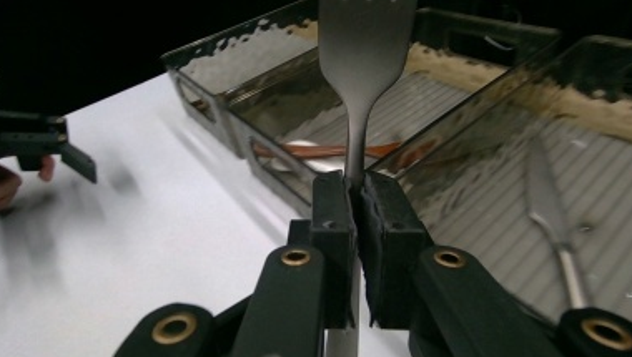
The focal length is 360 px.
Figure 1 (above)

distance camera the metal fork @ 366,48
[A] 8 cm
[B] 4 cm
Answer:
A
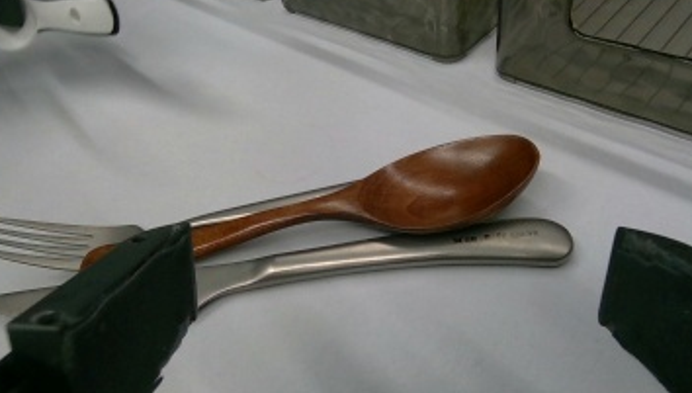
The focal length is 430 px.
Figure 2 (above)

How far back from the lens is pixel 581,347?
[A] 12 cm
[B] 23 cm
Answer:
A
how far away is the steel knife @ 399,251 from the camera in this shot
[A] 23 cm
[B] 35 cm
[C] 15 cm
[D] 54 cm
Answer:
C
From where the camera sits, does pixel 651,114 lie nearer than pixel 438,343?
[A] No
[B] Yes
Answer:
A
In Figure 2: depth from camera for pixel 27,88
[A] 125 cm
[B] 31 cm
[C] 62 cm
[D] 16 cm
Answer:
B
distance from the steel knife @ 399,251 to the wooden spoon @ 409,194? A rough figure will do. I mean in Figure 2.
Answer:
2 cm
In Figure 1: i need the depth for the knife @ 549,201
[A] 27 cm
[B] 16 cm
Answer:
A
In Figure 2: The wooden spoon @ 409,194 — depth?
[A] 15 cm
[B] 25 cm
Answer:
A
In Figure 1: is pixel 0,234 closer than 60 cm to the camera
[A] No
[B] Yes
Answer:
B
